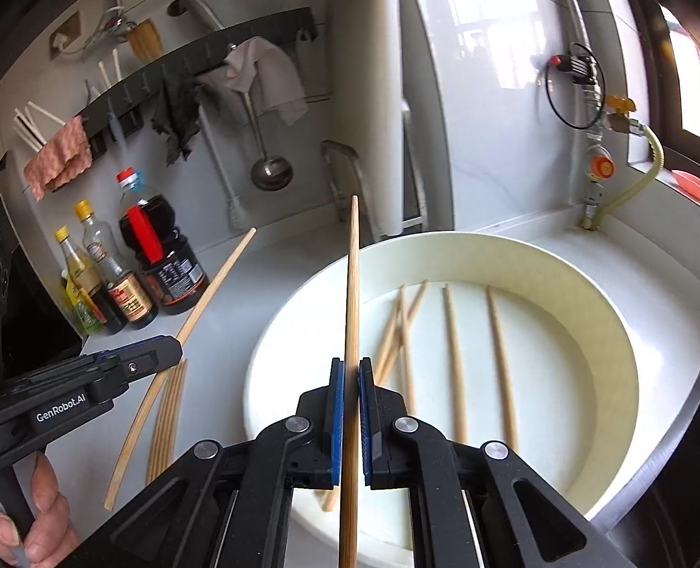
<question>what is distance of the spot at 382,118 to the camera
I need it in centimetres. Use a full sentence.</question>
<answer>From where the picture was taken, the spot at 382,118 is about 26.0 centimetres away.</answer>
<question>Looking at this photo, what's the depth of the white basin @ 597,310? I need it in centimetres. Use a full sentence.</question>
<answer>Along the camera's viewing axis, the white basin @ 597,310 is 17.2 centimetres out.</answer>
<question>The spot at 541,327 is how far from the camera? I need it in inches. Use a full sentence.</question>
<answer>Looking through the camera, the spot at 541,327 is about 8.9 inches away.</answer>
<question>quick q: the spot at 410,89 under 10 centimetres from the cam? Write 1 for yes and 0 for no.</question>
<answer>0</answer>
